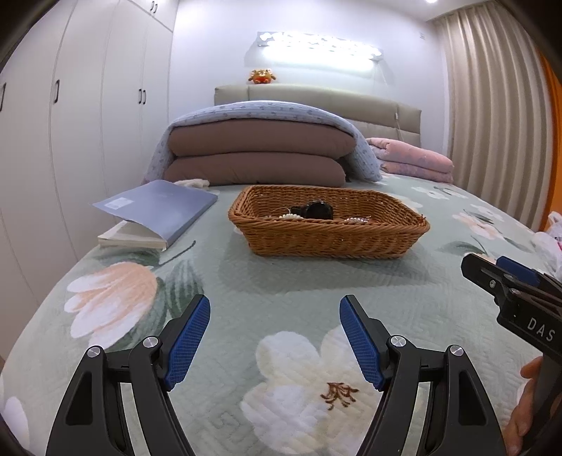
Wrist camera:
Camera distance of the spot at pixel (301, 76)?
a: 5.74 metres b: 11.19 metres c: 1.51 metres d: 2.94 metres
c
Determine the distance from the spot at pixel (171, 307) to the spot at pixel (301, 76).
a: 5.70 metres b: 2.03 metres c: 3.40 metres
b
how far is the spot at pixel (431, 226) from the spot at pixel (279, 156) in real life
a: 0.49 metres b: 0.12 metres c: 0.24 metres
a
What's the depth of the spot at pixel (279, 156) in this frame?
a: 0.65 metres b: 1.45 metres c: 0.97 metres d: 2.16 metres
a
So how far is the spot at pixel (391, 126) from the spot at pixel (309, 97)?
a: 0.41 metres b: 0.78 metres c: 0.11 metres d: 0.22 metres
b
